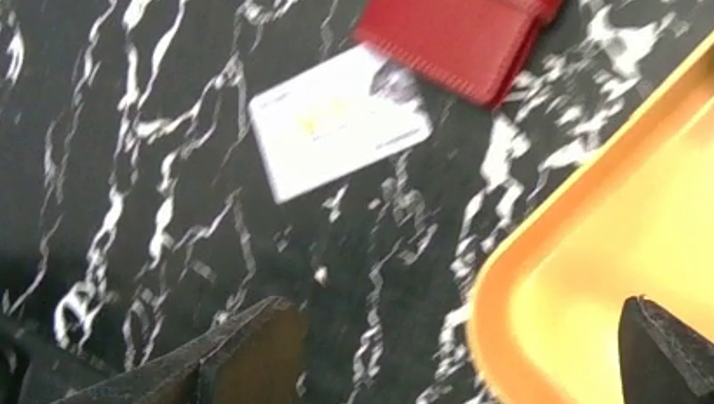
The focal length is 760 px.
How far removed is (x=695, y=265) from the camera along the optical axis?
0.907 feet

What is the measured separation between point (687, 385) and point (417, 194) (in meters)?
0.253

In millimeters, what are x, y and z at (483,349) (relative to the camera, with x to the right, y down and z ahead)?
(48, 56, 282)

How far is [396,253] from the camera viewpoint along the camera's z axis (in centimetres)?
34.6

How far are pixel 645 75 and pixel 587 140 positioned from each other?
0.115 feet

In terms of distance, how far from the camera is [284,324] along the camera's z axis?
145mm

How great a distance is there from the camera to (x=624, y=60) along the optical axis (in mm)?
300

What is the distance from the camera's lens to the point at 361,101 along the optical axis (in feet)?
1.175

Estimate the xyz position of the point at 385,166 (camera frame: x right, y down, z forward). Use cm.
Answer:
(1.4, -1.6, 35.0)

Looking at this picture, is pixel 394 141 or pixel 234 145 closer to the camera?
pixel 394 141

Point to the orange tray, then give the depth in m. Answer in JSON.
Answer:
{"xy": [660, 274], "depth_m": 0.283}

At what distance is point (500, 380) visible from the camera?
280 millimetres

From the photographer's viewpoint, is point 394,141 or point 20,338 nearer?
point 394,141

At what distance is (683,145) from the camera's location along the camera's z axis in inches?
11.07

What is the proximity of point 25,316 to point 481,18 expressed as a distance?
309 mm

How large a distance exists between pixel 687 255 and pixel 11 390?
37.4cm

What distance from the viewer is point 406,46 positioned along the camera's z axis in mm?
325

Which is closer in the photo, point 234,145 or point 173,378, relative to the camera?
point 173,378
